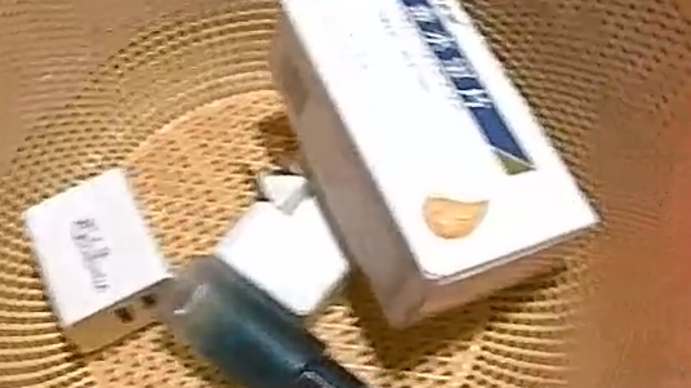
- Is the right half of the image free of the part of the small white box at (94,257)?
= yes
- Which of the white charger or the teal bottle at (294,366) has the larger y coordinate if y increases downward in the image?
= the teal bottle
